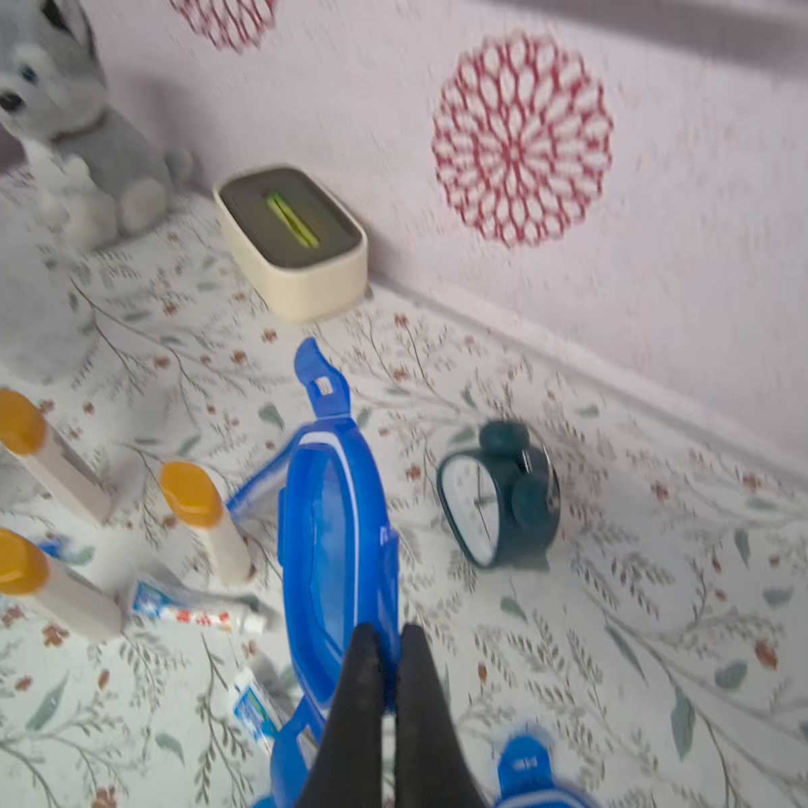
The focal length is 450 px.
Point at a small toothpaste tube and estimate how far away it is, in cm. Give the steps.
Pixel: (172, 604)
Opposite edges: (132, 593), (265, 628)
Span in the image = √((265 - 132)² + (628 - 593)²) = 138 px
True span ≈ 10.1 cm
Depth = focal length · true span / span in the image = 450 · 10.1 / 138 = 32.9 cm
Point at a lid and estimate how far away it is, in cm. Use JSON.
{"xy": [5, 562], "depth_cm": 22.6}
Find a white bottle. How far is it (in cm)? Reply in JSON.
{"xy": [19, 425], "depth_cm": 27.3}
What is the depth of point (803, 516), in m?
0.414
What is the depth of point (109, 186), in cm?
52.5
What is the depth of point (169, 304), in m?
0.517
